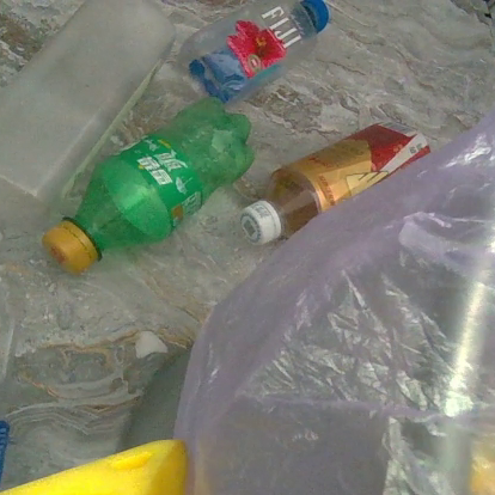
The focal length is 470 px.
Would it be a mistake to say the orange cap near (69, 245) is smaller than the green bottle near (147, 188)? no
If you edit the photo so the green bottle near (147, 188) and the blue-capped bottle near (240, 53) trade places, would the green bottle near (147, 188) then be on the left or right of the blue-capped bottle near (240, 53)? right
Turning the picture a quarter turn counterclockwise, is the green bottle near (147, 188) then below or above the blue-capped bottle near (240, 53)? below
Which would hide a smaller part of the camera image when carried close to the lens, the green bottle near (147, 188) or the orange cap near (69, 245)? the orange cap
